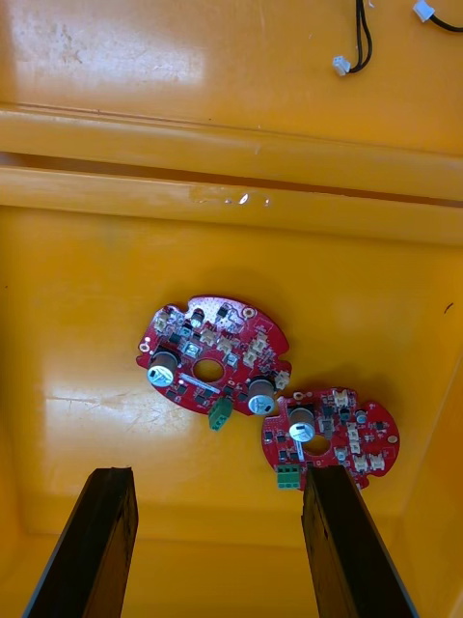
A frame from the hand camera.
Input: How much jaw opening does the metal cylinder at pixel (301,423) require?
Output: 1.5 centimeters.
